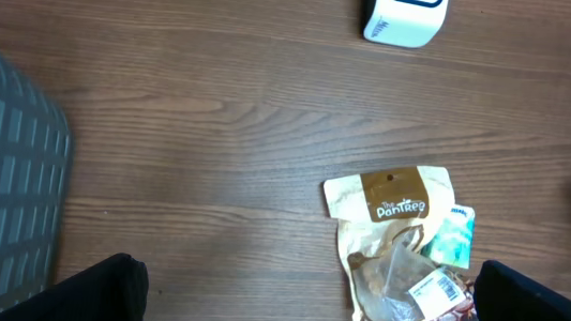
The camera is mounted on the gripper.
As seen in the photo, which lies farther from the camera: point (478, 44) or point (64, 285)? -> point (478, 44)
i need the depth for point (234, 314) -> 396 millimeters
Looking at this photo, what's the depth of point (197, 58)? -> 425 millimeters
Tell me the distance from the viewpoint to point (94, 1). -> 419 millimeters
Point (456, 192) — depth? -> 445 millimeters
Is point (151, 12) less than 800 millimeters out from the lens? -> yes
